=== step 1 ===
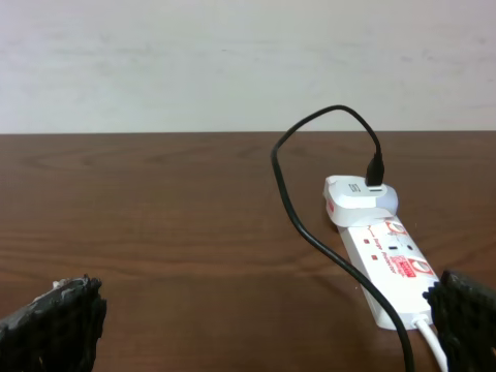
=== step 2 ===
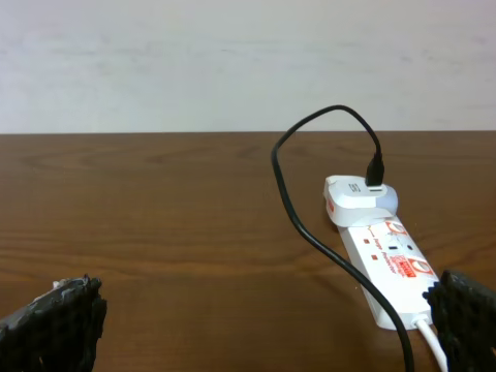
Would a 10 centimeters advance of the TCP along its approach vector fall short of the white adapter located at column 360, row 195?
Yep.
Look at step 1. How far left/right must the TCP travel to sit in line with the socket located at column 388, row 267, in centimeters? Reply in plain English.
For the fingers to line up with the socket located at column 388, row 267, the hand should shift 11.2 centimeters right.
